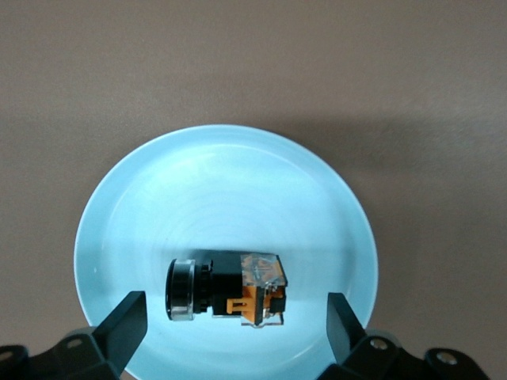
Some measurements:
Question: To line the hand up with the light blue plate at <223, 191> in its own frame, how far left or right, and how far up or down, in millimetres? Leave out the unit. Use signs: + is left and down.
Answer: [10, -61]

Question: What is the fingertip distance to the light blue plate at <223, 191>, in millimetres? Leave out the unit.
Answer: 69

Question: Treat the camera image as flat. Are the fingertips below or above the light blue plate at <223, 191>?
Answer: below

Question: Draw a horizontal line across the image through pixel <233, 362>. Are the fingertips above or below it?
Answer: above

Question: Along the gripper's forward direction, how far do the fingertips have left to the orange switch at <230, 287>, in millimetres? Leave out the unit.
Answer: 6

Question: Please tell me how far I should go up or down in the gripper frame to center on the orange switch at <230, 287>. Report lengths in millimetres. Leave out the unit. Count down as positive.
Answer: -10

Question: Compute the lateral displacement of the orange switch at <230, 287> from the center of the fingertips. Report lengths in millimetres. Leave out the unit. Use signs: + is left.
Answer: 4

